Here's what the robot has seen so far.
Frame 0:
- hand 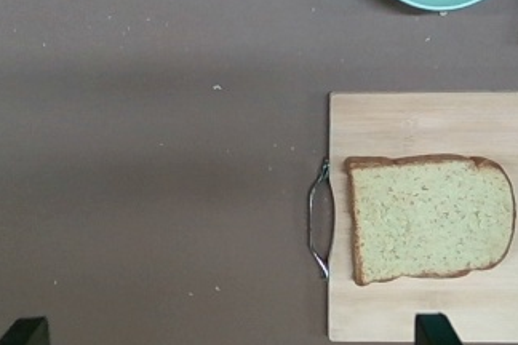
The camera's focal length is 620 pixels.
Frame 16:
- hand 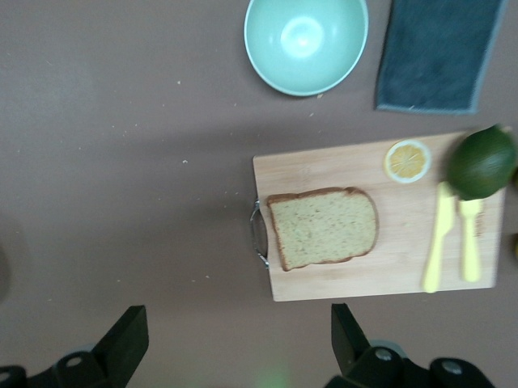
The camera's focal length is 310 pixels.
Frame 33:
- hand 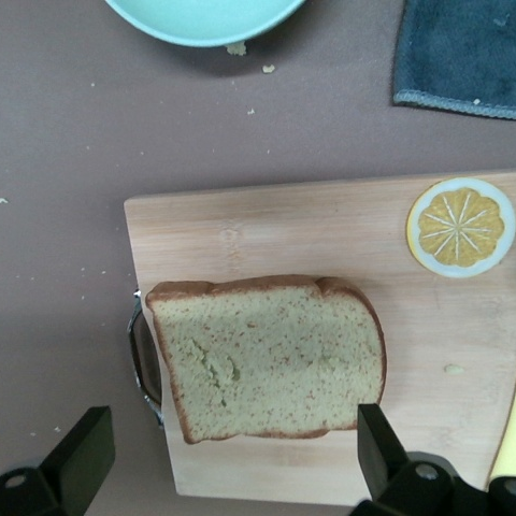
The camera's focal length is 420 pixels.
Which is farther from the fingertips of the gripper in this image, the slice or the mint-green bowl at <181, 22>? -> mint-green bowl
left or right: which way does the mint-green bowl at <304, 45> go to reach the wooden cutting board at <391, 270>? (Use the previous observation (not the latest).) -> right
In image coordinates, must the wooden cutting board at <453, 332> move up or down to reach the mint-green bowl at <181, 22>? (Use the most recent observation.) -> up
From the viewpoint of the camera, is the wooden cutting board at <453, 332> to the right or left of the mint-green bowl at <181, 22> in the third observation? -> right
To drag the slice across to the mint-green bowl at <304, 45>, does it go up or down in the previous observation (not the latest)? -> up
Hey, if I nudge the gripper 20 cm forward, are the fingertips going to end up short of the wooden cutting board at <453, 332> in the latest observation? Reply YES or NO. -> NO
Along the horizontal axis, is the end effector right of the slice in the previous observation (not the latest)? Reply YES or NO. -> NO
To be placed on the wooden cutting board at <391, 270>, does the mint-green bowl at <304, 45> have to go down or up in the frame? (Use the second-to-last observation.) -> down
